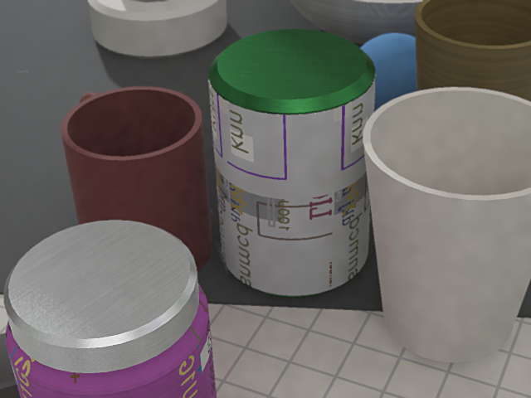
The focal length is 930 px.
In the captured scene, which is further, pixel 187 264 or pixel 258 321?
pixel 258 321

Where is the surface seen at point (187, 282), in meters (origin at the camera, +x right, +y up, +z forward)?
(-0.026, -0.028, 0.308)

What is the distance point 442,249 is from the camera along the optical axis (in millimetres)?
366

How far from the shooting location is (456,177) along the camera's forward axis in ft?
1.411

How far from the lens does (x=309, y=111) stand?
0.385 m

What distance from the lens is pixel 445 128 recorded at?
41.9 cm

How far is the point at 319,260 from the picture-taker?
43.4 centimetres

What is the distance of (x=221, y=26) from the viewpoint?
671mm

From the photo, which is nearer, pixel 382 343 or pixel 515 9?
pixel 382 343

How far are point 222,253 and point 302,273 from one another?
0.166 feet

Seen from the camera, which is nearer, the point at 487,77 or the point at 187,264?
the point at 187,264

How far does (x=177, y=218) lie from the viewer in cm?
44.1

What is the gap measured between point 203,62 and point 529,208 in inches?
13.49

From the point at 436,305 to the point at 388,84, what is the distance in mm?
182

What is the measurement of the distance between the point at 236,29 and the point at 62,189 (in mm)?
220

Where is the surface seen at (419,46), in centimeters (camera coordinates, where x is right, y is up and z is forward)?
(7.2, 7.2, 44.0)

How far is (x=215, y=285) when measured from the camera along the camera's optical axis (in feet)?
1.509

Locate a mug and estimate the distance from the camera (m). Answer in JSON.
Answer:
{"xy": [143, 179], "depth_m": 0.420}

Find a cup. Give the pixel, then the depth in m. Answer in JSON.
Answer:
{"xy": [448, 239], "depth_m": 0.361}
